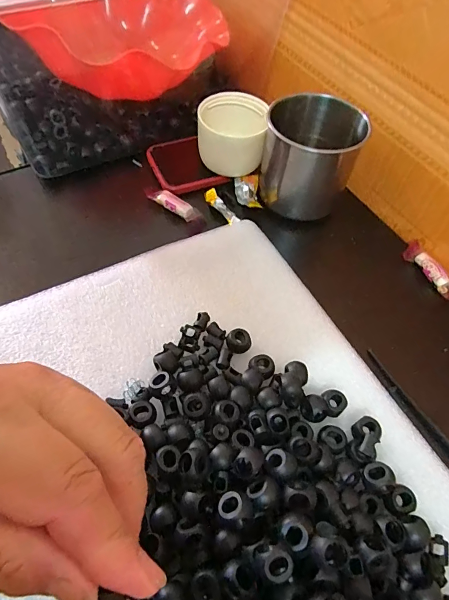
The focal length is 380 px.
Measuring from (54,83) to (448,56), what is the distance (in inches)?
13.77

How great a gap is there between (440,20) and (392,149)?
3.62 inches

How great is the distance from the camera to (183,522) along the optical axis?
19.5 cm

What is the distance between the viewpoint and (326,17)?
36.8 cm

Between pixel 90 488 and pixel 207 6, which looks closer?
pixel 90 488

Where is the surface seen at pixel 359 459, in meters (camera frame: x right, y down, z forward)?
(0.083, 0.099, 0.231)

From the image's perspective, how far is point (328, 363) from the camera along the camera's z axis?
0.277 meters

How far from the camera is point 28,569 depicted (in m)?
0.104

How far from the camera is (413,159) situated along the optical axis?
341 mm

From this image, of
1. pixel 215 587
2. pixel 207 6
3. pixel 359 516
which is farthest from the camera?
pixel 207 6

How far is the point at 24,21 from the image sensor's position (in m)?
0.318

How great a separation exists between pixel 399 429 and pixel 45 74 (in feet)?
1.546

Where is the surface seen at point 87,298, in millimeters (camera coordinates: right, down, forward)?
(-106, 0, 290)

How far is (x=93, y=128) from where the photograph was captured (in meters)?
0.389

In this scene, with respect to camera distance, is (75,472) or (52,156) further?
(52,156)

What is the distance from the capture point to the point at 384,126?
0.356 m

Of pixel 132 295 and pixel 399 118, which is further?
pixel 399 118

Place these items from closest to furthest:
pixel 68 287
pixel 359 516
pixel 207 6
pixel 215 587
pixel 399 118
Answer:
pixel 215 587 < pixel 359 516 < pixel 68 287 < pixel 399 118 < pixel 207 6

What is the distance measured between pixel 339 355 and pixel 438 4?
252 mm

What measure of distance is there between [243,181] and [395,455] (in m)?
0.273

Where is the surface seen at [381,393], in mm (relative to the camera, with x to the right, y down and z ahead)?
(108, 65, 266)

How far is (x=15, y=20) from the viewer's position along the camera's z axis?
12.34 inches

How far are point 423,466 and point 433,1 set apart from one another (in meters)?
0.317
